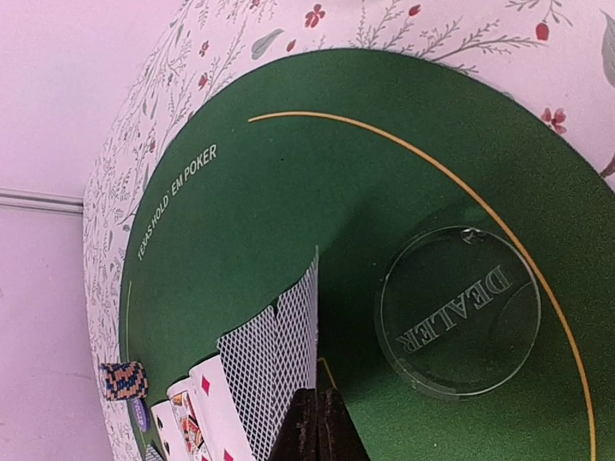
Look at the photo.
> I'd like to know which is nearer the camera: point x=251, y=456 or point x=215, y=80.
point x=251, y=456
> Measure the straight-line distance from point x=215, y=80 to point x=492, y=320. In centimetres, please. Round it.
25
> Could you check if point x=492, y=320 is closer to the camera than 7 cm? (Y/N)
N.
